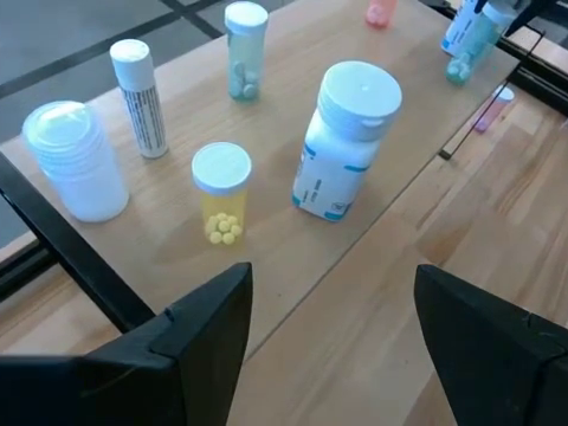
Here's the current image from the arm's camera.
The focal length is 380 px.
Input: Which way in the image, up or down, should the robot move the big white bottle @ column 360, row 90 to put it at the white cap @ column 221, row 163?
Output: down
Input: To align with the stationary gripper, must the big white bottle move right? Reply YES or NO.
Output: NO
Input: gripper needs to line up with the white cap @ column 221, row 163. which way should it move sideways, left or right?
Output: left
